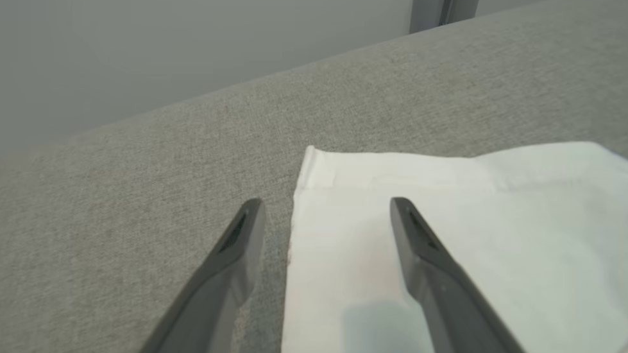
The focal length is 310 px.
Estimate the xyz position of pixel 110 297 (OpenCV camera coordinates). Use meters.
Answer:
(-0.074, 0.044, 0.117)

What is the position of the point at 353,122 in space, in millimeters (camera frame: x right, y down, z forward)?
(19, -25, 149)

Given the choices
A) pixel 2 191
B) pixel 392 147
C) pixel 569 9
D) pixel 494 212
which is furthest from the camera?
pixel 569 9

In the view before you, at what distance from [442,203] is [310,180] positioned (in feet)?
0.177

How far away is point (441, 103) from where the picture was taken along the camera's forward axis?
14.8 centimetres

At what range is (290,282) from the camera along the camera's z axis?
0.106 metres

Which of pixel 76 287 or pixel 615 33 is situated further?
pixel 615 33

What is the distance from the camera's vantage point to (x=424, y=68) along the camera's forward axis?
16.6cm

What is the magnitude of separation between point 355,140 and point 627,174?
0.365ft

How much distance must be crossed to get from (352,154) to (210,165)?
64mm

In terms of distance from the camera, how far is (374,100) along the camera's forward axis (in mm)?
156

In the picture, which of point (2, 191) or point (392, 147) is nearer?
point (392, 147)

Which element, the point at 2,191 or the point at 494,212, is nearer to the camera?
the point at 494,212

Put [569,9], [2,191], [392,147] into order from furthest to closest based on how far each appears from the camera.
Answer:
[569,9]
[2,191]
[392,147]

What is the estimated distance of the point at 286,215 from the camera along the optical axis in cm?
12.6

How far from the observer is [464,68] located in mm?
162

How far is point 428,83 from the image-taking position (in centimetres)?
15.8

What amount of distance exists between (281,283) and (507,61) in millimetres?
161

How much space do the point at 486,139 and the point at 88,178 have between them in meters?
0.184

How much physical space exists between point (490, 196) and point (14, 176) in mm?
226

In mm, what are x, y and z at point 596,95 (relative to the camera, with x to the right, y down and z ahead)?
(136, -39, 139)

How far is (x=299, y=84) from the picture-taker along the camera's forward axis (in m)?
0.172

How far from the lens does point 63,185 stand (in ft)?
0.506
